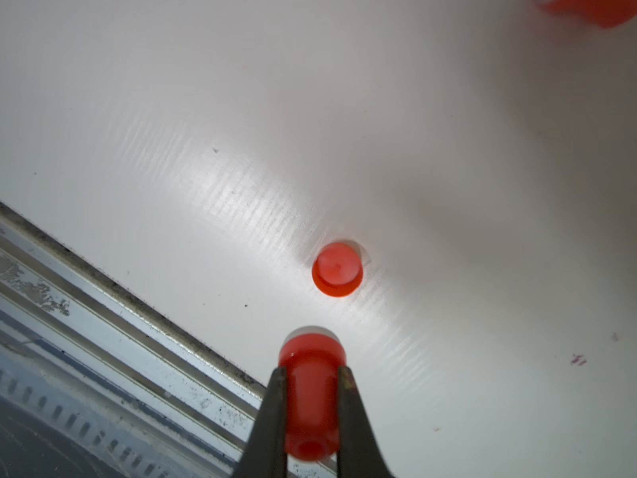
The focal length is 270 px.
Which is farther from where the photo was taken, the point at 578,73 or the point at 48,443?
the point at 48,443

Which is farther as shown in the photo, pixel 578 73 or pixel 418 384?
pixel 418 384

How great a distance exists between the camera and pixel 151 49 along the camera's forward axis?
12.0 centimetres

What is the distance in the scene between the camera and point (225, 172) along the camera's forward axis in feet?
0.44

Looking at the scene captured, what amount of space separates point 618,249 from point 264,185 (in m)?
0.18

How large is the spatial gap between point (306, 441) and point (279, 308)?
0.304 ft

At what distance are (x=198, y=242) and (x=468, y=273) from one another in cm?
14.7

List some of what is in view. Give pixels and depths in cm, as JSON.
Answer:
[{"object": "red stamp", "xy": [309, 396], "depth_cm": 7.9}]

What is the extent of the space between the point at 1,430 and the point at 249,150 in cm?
28.4

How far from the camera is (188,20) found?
0.378 feet

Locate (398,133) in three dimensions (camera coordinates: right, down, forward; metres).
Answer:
(0.037, -0.046, 0.125)

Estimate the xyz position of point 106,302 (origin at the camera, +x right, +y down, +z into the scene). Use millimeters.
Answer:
(-131, 37, 162)

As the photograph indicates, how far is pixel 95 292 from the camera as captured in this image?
0.524ft

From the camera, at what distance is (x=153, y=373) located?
17.7 cm

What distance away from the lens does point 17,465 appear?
0.699 ft

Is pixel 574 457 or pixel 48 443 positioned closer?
pixel 574 457

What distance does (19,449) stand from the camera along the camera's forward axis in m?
0.21

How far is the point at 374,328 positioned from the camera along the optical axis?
158 mm
